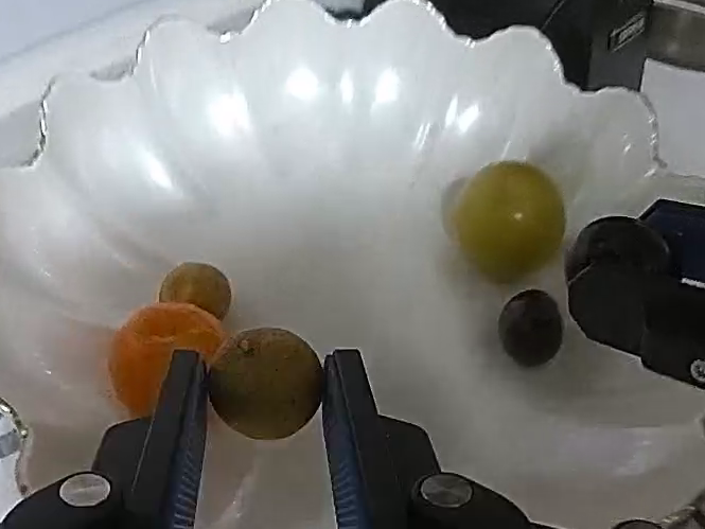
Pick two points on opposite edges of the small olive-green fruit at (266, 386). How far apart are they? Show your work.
Real size ≈ 2.1 cm
Endpoints: (266, 328), (266, 440)
Size in the image = 440 - 328 = 112 px
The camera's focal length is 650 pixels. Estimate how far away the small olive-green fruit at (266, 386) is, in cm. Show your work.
Distance = focal length × real size / size in the image = 650 × 2.1 / 112 = 12.2 cm
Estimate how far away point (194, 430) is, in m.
0.097
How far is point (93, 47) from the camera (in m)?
0.320
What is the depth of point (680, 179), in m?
0.225
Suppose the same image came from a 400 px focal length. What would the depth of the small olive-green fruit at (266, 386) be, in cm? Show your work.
Distance = focal length × real size / size in the image = 400 × 2.1 / 112 = 7.5 cm
